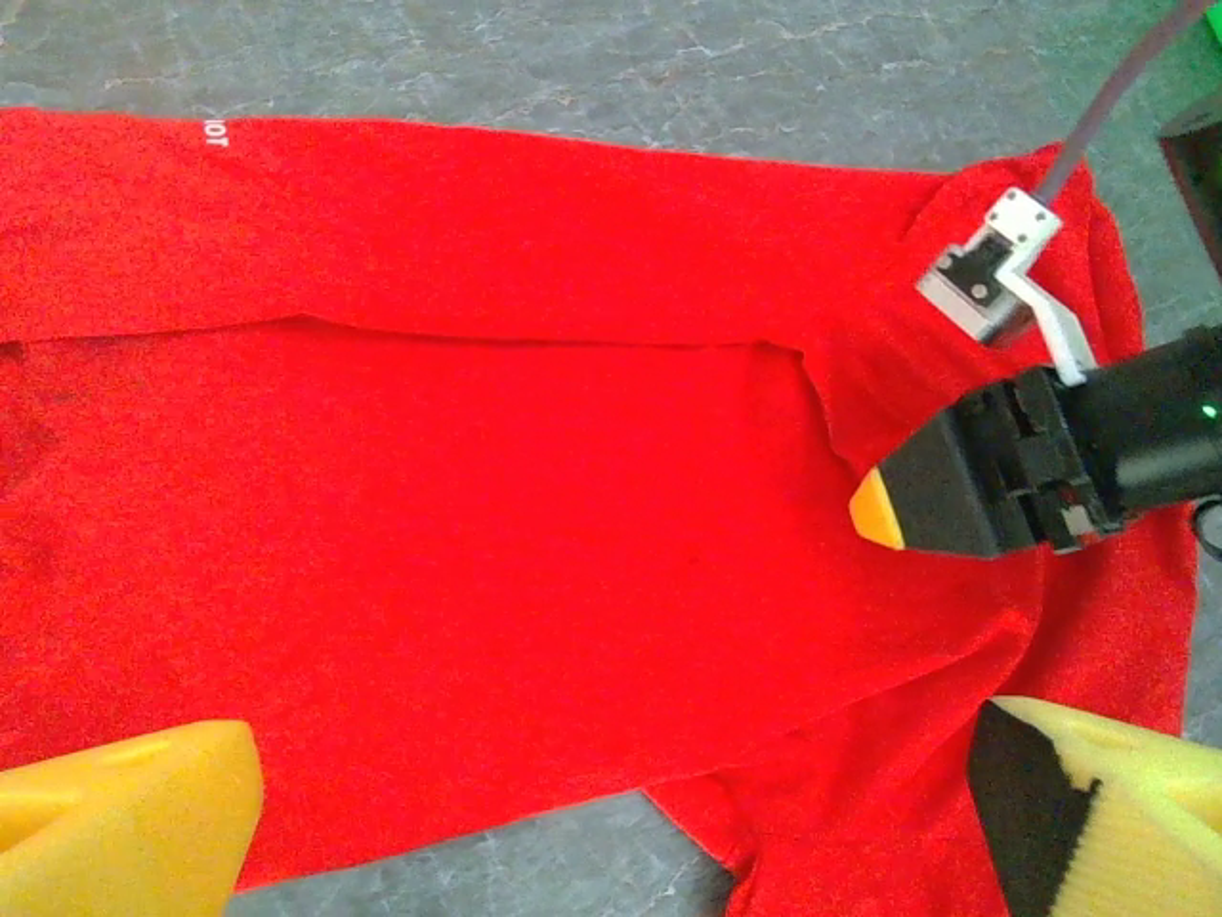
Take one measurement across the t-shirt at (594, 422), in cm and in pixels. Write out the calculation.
Real size ≈ 31.4 cm
Endpoints: (581, 801), (605, 146)
Apparent size = √((605 - 581)² + (801 - 146)²) = 655 px
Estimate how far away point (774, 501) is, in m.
0.35
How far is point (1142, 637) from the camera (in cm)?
35.5
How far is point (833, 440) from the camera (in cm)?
36.8
